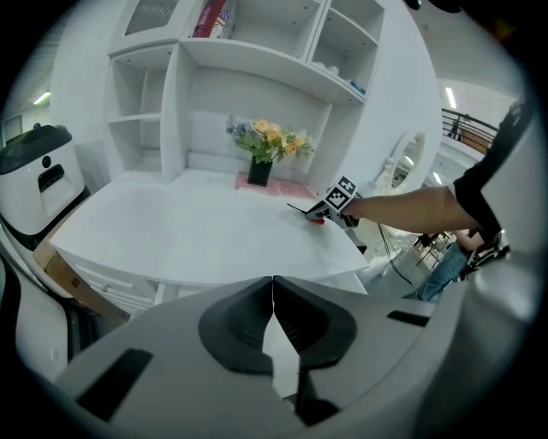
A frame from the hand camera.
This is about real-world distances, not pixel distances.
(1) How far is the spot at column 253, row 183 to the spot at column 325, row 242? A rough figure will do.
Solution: 39 centimeters
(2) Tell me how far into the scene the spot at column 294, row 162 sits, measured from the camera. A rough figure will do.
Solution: 73 centimeters
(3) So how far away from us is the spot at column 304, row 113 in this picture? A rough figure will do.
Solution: 57 centimeters
